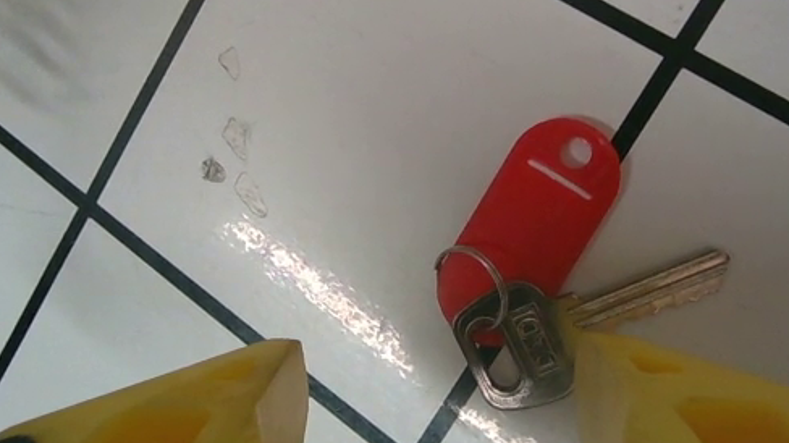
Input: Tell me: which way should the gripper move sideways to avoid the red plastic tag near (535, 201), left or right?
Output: left
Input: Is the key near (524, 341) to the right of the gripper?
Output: yes
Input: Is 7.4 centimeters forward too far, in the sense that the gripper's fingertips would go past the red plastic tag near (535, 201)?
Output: yes
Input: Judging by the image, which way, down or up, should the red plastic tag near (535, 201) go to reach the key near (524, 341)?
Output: down
